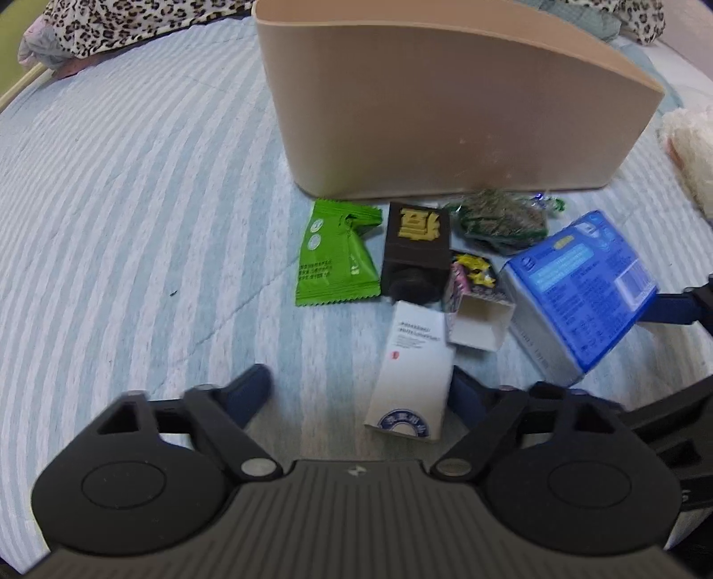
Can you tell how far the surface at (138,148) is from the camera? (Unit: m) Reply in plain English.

The estimated depth of the surface at (138,148) from the camera is 0.232 m.

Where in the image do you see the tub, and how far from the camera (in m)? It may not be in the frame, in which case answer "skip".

(446,120), 0.150 m

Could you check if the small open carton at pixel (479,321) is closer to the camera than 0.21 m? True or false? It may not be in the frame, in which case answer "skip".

true

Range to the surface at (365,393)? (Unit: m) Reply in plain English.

The camera sees the surface at (365,393) at a depth of 0.146 m.

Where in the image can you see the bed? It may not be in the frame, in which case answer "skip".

(134,223)

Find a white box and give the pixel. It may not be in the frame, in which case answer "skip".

(412,374)

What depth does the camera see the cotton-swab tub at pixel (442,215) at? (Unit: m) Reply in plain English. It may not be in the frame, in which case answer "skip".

skip

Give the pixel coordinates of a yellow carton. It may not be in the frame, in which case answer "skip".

skip

